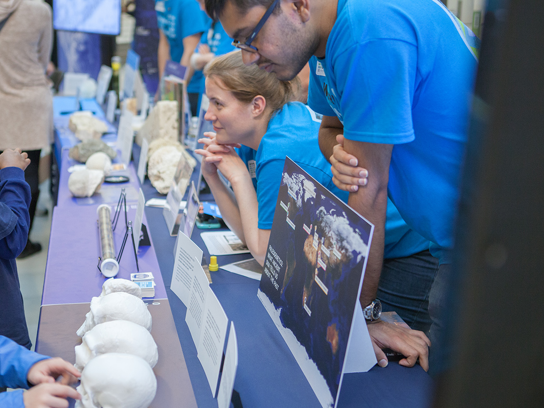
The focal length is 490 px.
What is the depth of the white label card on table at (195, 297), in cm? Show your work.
Endpoints: (195, 260), (195, 345)
True span ≈ 21.2 cm
Span in the image = 345 − 260 = 85 px
Depth = focal length × true span ÷ span in the image = 490 × 21.2 ÷ 85 = 122.2 cm
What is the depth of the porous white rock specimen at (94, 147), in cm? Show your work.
Endpoints: (69, 155), (114, 150)
True span ≈ 27.2 cm
Span in the image = √((114 − 69)² + (155 − 150)²) = 45 px
Depth = focal length × true span ÷ span in the image = 490 × 27.2 ÷ 45 = 296.2 cm
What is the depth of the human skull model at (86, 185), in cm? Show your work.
Endpoints: (68, 180), (103, 180)
True span ≈ 16.5 cm
Span in the image = 103 − 68 = 35 px
Depth = focal length × true span ÷ span in the image = 490 × 16.5 ÷ 35 = 231.0 cm
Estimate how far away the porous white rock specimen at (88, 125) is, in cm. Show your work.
Endpoints: (68, 125), (106, 125)
True span ≈ 27.6 cm
Span in the image = 106 − 68 = 38 px
Depth = focal length × true span ÷ span in the image = 490 × 27.6 ÷ 38 = 355.9 cm
